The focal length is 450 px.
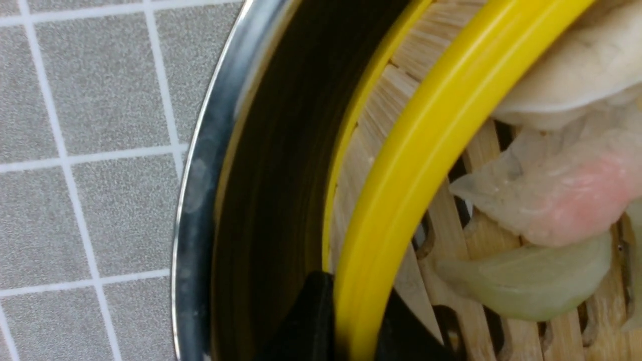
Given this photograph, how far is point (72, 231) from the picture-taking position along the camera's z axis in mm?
162

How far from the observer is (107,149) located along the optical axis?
0.506 ft

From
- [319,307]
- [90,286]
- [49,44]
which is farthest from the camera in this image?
[90,286]

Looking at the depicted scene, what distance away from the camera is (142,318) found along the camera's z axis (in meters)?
0.17

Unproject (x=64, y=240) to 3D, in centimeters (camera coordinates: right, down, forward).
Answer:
(-9.1, 2.0, 16.2)

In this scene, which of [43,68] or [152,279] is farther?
[152,279]

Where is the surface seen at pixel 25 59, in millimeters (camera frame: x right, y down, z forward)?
(-93, -39, 143)

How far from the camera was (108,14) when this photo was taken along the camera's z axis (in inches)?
5.57

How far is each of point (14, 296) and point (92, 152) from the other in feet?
0.21

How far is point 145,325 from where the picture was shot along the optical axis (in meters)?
0.18

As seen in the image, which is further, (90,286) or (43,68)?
(90,286)

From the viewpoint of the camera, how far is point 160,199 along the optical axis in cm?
16.1

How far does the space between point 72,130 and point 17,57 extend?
1.05 inches

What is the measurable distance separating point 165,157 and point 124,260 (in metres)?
0.04

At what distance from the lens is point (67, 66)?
0.14 meters

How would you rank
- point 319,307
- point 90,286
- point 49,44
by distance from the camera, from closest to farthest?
1. point 319,307
2. point 49,44
3. point 90,286

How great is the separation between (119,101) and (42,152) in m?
0.03

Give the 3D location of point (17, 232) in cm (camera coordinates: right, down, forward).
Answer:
(-10.7, 1.7, 16.0)

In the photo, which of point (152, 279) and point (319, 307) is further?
point (152, 279)

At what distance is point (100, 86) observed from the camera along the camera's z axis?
0.486 feet

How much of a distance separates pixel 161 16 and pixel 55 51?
3.5 centimetres

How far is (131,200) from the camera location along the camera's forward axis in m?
0.16
